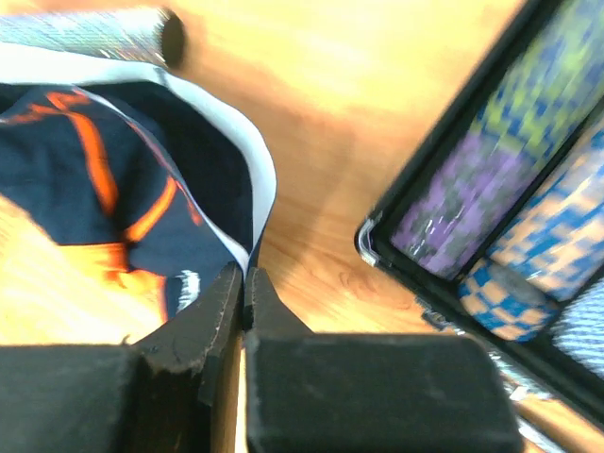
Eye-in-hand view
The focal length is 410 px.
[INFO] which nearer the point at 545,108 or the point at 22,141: The point at 545,108
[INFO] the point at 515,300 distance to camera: 8 inches
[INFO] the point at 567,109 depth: 8 inches
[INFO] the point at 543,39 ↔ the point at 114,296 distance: 13 inches
